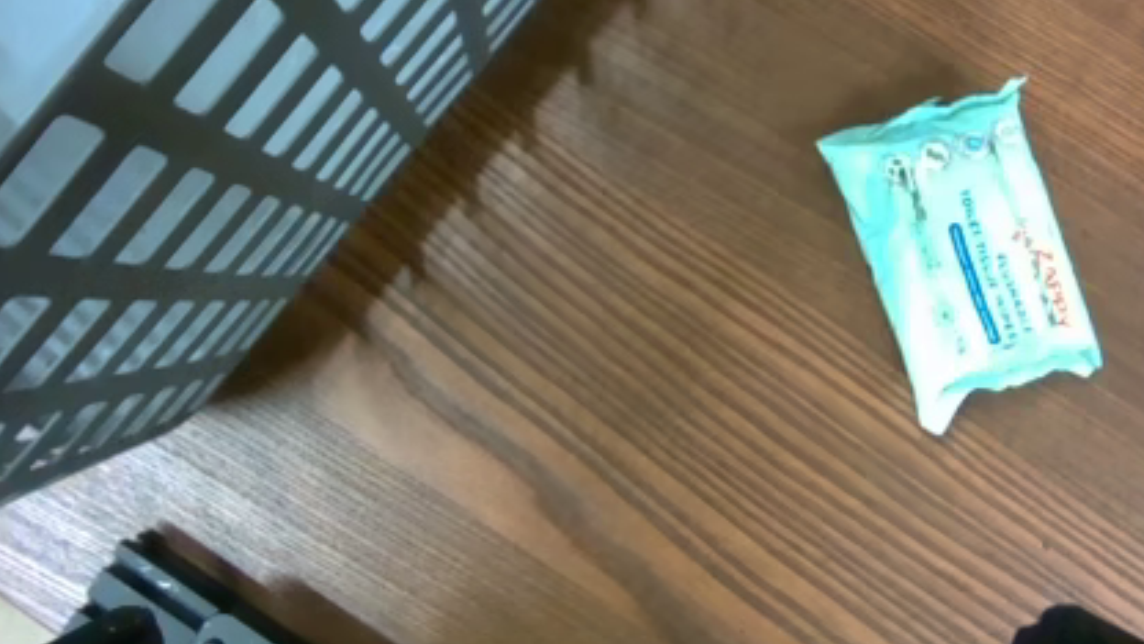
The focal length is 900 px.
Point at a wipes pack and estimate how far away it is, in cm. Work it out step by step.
Position in the image: (936, 172)
Edges: (918, 109), (1019, 382)
Size in pixels = sqrt((1019 - 918)^2 + (382 - 109)^2) = 291 px
Real size: about 11.4 cm
Depth = focal length * real size / size in pixels = 900 * 11.4 / 291 = 35.3 cm
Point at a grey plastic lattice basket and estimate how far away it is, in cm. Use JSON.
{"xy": [221, 9], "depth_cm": 15.4}
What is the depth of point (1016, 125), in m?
0.343
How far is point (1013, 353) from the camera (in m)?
0.340
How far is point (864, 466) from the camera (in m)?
0.373
